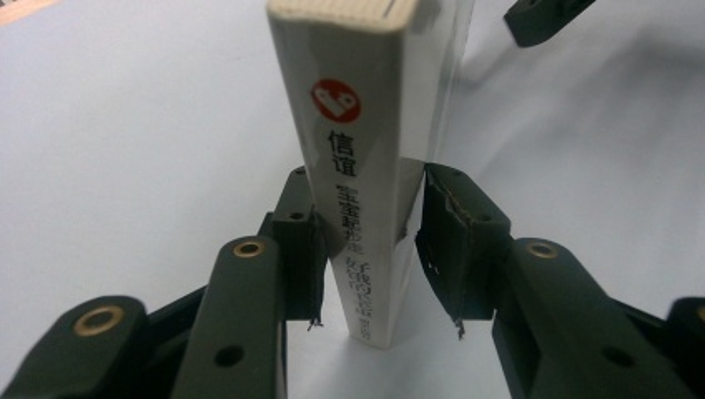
> the camera and the point at (211, 172) less than 340 millimeters apart? Yes or no?
yes
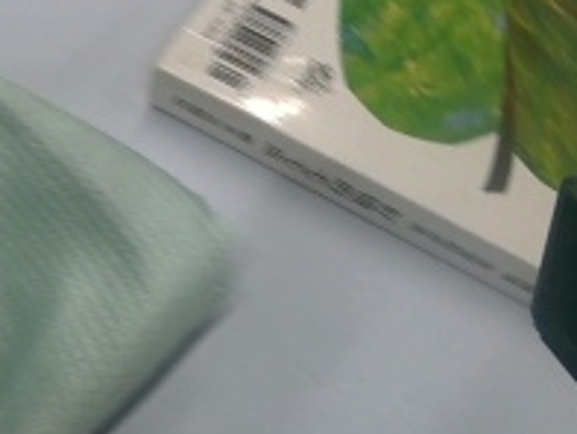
> the camera and the point at (109, 414) less than 68 millimeters apart? Yes or no?
no
